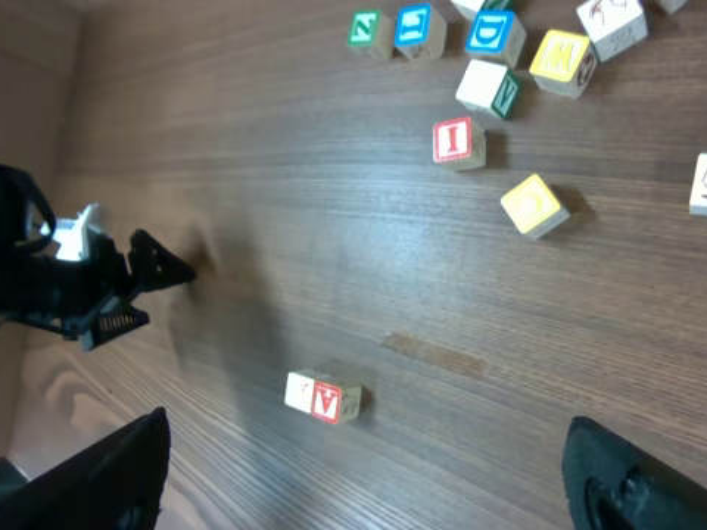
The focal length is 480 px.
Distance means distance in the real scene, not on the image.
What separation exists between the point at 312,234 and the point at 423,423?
0.658 ft

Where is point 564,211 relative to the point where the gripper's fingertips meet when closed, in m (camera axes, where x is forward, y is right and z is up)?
(0.216, 0.137, 0.070)

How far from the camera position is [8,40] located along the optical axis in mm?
764

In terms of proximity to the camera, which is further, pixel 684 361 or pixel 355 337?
pixel 355 337

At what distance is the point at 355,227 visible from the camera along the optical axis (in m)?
0.433

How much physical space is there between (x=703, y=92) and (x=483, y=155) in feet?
0.460

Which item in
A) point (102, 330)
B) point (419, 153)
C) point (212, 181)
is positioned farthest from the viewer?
point (212, 181)

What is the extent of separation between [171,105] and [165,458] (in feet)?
2.056

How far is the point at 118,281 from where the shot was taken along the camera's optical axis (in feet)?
1.516

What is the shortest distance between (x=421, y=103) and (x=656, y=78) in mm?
172

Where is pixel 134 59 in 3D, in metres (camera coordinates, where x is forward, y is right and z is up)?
(0.707, -0.322, 0.303)

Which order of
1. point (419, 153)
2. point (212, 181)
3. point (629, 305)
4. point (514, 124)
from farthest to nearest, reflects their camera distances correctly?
point (212, 181), point (419, 153), point (514, 124), point (629, 305)

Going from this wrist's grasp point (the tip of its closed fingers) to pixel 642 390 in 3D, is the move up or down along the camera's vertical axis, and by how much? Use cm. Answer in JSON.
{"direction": "down", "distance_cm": 4.3}

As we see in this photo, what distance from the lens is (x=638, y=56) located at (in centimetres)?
30.7

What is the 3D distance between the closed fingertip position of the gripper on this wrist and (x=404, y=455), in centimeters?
31.3

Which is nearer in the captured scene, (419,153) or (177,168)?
(419,153)

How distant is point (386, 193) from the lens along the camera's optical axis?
1.367 ft

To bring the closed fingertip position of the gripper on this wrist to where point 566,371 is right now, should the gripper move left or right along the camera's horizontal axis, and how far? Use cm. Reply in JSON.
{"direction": "right", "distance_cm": 14.1}

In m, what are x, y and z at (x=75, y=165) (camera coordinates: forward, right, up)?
(0.787, -0.452, 0.162)

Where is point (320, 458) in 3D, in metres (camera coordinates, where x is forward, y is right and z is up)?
(0.433, -0.030, -0.175)

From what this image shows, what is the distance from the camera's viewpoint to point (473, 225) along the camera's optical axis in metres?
0.366

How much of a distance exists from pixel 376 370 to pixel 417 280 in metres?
0.085

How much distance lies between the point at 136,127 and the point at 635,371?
676 millimetres

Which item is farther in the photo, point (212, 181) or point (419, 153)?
point (212, 181)

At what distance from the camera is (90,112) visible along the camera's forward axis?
0.775m

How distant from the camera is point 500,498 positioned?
33.4 centimetres

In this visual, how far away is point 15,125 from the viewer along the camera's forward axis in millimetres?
784
